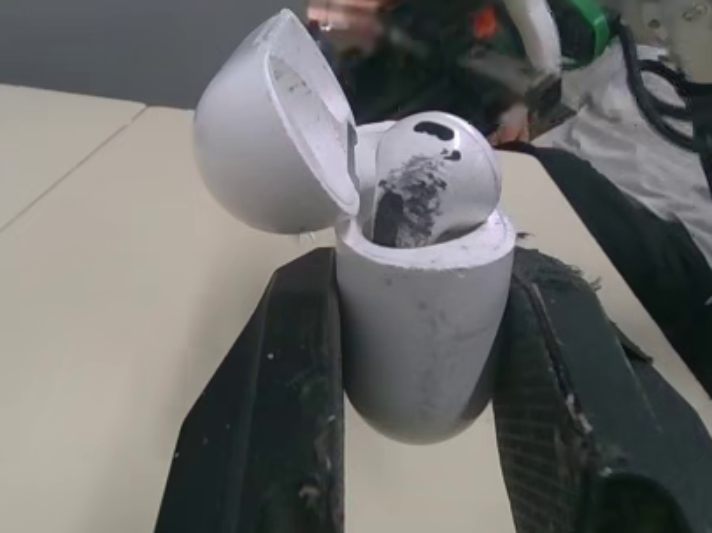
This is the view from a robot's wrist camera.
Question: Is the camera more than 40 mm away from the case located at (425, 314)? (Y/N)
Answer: Y.

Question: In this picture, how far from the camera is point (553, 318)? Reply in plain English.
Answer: Roughly 72 mm.

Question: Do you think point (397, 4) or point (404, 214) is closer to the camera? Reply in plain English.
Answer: Point (404, 214) is nearer the lens.

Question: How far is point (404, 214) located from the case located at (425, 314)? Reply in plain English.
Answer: They're about 11 mm apart.

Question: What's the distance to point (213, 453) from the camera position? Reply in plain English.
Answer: 64 mm, roughly.

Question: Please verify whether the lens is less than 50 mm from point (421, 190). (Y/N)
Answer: N.

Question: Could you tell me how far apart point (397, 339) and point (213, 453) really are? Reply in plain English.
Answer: Approximately 23 mm.

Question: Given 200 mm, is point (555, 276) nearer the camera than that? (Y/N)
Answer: Y.

